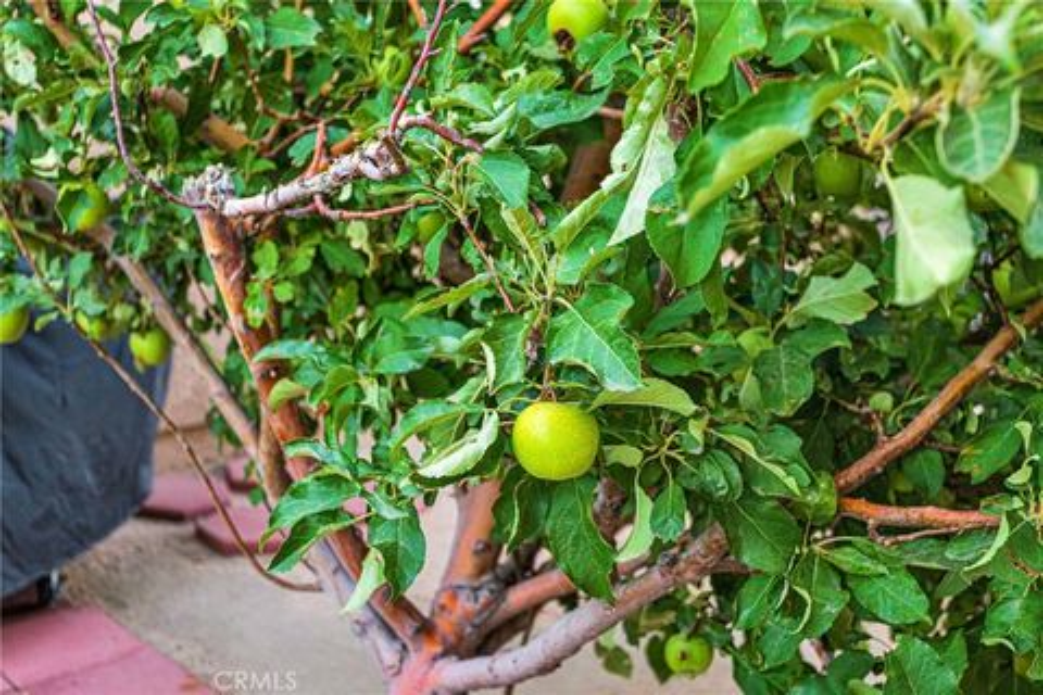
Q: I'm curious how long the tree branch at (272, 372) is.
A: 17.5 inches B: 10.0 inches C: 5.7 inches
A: A: 17.5 inches
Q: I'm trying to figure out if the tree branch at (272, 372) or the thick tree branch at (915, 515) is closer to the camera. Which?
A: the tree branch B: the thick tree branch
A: B: the thick tree branch
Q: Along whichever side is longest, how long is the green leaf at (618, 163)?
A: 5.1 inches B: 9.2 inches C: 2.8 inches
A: A: 5.1 inches
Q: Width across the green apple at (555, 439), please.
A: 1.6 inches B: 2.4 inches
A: B: 2.4 inches
